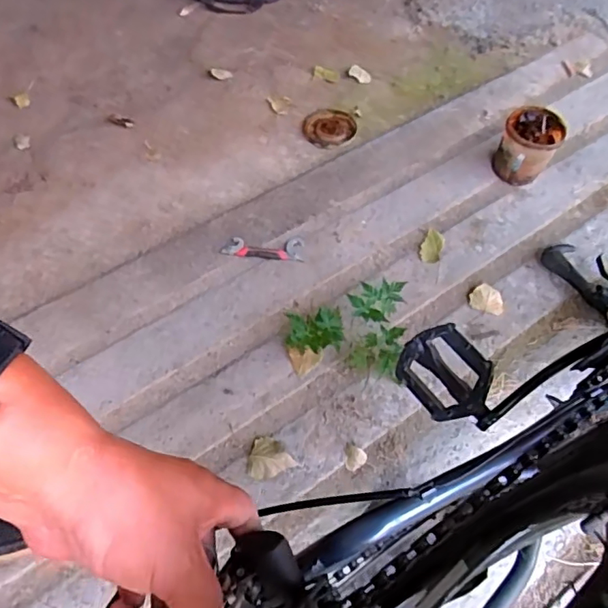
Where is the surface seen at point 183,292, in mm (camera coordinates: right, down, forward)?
(-233, -23, 1025)

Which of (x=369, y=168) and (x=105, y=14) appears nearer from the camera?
(x=369, y=168)

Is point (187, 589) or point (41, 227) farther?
point (41, 227)

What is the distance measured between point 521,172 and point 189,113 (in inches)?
31.72

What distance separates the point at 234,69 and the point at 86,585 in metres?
1.21

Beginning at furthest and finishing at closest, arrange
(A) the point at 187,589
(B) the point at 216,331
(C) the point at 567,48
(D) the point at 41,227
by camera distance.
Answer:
(C) the point at 567,48, (D) the point at 41,227, (B) the point at 216,331, (A) the point at 187,589

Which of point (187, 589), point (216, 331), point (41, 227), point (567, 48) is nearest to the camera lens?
point (187, 589)

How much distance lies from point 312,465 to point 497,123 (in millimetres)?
885

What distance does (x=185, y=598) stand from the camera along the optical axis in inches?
10.14

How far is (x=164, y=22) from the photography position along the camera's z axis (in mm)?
1535

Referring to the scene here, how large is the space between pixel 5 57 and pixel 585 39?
60.83 inches

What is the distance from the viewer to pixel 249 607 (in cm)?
30.8

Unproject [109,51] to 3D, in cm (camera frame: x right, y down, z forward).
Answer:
(-52.6, -68.3, 143.2)

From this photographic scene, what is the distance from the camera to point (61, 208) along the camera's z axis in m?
1.14

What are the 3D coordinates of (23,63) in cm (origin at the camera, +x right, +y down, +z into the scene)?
(-76.3, -65.5, 144.0)

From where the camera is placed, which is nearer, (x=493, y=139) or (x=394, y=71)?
(x=493, y=139)

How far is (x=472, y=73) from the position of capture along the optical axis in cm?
130.3

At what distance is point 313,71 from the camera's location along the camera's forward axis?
1.36m

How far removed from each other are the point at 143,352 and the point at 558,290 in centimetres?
80.2

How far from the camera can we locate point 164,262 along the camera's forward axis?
1.05m

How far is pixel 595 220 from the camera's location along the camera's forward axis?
1.10 metres

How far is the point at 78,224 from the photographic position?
111.8 cm

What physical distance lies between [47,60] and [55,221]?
23.27 inches
